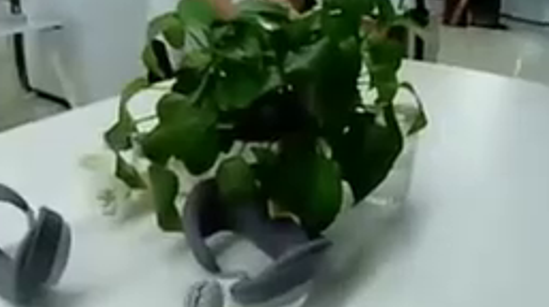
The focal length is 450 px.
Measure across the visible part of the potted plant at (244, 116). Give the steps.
True size ≈ 39.5 cm
Endpoints: (111, 125), (422, 106)
Apparent size = √((422 − 111)² + (125 − 106)²) = 312 px
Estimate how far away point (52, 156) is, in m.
0.781
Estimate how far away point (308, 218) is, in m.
0.433
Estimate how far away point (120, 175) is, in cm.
52.4
